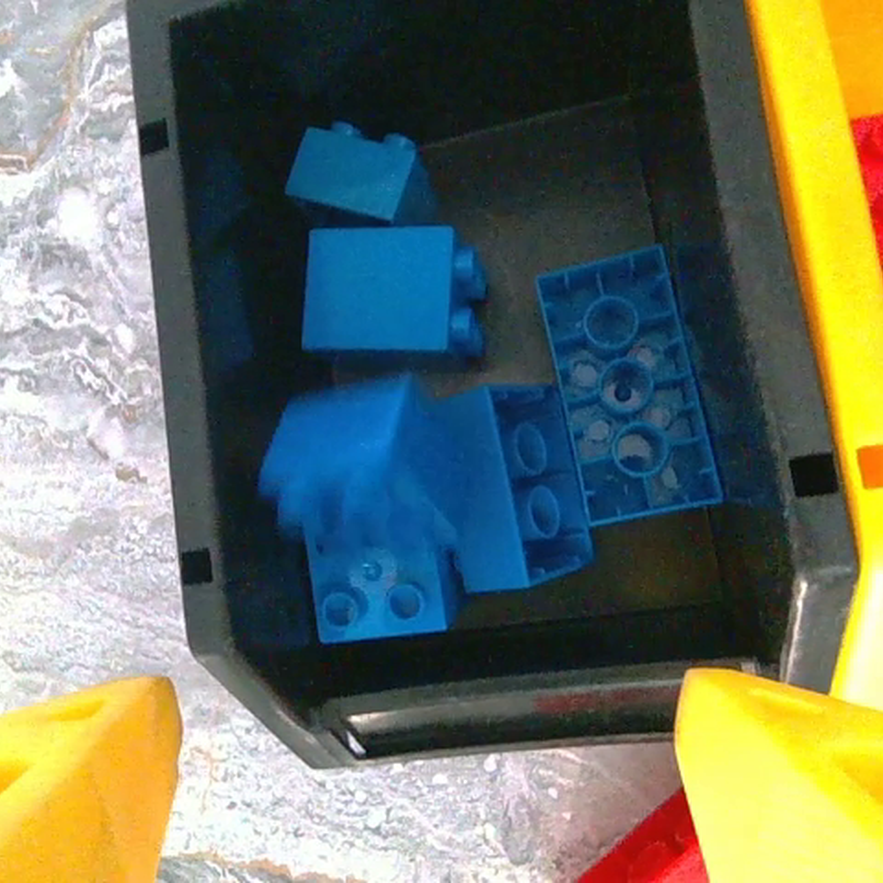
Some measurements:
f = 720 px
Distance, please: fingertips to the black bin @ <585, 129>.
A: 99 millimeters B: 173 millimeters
B
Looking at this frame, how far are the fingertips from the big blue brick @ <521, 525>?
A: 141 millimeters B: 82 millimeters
B
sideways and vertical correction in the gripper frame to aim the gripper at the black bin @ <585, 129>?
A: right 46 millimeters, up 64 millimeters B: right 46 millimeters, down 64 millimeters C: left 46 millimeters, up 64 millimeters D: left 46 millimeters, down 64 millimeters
A
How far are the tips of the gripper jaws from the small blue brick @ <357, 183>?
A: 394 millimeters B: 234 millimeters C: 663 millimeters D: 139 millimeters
D
